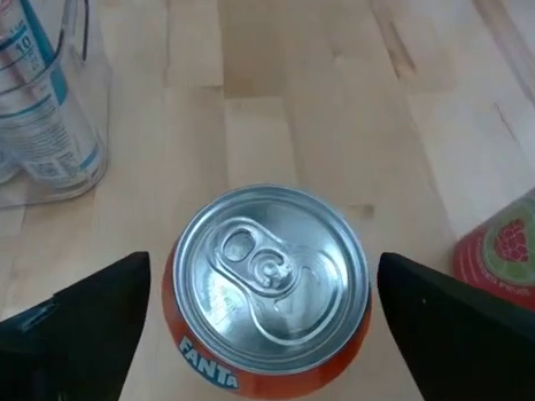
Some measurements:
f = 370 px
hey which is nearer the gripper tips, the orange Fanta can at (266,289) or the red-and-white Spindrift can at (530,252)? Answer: orange Fanta can
